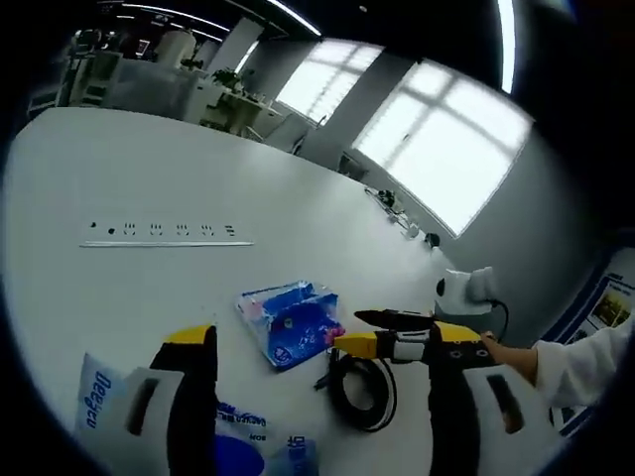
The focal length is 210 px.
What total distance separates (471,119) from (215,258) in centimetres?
263.5

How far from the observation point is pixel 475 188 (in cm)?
170.9

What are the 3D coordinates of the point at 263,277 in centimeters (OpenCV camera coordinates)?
(-8.7, 5.9, 29.0)

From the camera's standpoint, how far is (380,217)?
1.025 metres

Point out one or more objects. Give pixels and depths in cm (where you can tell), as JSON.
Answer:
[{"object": "white-and-blue pouch", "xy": [96, 390]}, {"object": "blue packet", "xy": [293, 325], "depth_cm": 23.7}]

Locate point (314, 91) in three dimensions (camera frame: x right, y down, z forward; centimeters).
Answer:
(-17.3, -258.9, 310.5)

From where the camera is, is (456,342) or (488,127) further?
(488,127)

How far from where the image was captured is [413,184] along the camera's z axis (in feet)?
7.161

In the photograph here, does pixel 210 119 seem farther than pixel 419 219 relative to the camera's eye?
Yes

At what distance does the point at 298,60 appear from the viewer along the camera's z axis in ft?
10.909

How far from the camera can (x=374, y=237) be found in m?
0.723

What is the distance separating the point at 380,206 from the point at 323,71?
3.304 metres

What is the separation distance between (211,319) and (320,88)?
3882 millimetres

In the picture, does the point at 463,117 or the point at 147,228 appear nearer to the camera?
the point at 147,228

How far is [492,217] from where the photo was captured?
1.575m

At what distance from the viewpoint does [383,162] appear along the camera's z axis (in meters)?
2.394

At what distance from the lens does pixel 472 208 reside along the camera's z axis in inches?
68.74

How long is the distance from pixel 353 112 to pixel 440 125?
120.1 cm
